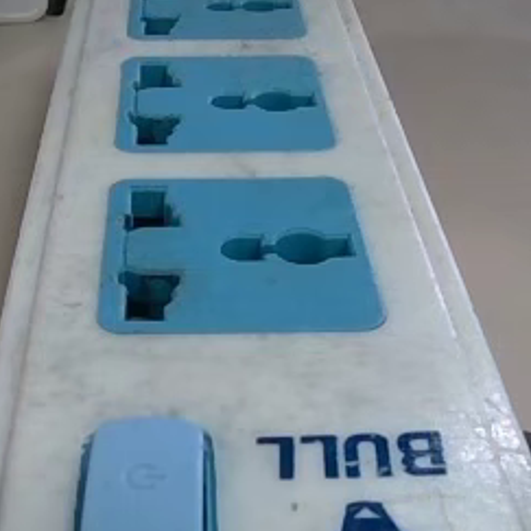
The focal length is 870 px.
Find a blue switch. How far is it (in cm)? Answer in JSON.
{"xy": [147, 468], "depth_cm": 7.8}
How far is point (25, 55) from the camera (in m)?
0.222
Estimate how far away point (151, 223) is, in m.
0.121
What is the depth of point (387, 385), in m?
0.090
